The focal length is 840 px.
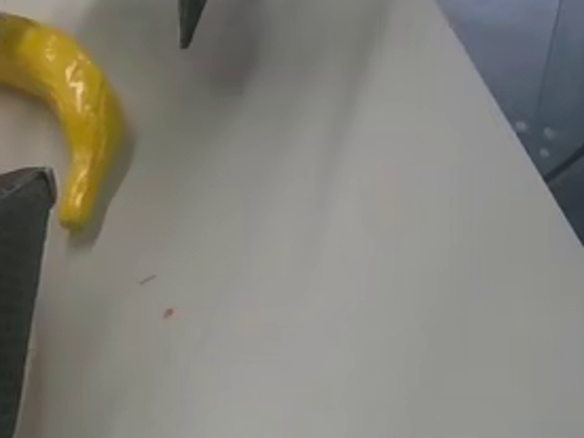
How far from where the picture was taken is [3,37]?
319 millimetres

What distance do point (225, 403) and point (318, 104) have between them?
0.128m

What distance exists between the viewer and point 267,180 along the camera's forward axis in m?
0.307

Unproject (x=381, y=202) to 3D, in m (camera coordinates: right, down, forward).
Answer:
(0.032, -0.007, 0.303)

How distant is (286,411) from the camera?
0.841 feet

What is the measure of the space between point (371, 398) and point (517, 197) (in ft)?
0.314

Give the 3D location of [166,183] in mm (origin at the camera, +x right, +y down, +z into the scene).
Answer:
(-46, -13, 306)

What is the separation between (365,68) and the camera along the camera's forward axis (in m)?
0.341

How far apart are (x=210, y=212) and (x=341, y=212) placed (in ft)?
0.153

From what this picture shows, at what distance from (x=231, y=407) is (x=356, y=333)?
0.046 meters

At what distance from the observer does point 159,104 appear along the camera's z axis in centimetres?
32.8

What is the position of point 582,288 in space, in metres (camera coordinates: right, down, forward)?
(0.095, 0.022, 0.283)

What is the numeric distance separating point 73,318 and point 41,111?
0.311 ft

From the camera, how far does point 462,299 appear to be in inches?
11.03

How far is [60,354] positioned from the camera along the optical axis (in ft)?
0.869

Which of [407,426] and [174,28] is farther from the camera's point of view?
[174,28]

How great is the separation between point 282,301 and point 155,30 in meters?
0.142

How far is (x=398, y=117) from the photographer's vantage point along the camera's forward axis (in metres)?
0.326

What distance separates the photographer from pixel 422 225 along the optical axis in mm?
297
